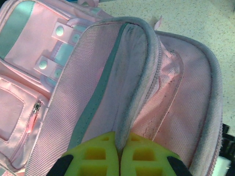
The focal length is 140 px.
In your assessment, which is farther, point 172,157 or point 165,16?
point 165,16

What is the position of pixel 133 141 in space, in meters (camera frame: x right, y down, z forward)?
(0.009, 0.029, 0.078)

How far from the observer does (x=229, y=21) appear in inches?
16.00

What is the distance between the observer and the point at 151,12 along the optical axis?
0.401 metres

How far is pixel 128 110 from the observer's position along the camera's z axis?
0.074m

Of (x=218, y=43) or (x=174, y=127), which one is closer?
(x=174, y=127)

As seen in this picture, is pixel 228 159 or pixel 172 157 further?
pixel 228 159

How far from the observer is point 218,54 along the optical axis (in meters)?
0.381

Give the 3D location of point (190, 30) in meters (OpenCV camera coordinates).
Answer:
(0.205, -0.159, 0.394)

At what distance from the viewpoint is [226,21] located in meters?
0.406

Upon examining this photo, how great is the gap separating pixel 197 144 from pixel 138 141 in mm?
36

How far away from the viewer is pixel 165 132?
0.093m

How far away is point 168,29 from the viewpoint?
1.281ft

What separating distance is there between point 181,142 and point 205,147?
1.3 cm

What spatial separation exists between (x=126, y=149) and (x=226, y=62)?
0.432 metres

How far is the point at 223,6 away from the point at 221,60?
176 millimetres

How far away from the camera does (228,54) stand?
383mm
